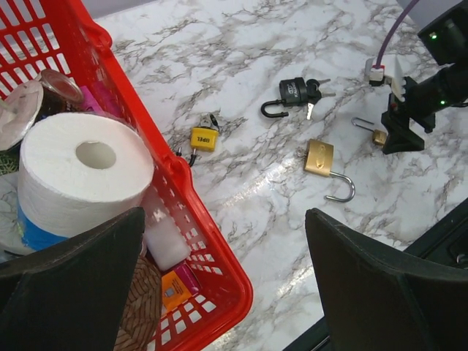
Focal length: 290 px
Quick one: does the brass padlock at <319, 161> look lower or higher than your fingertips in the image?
In the image, the brass padlock at <319, 161> appears higher than the fingertips.
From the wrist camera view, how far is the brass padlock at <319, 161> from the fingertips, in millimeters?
The straight-line distance between the gripper tips and the brass padlock at <319, 161> is 437 millimetres.
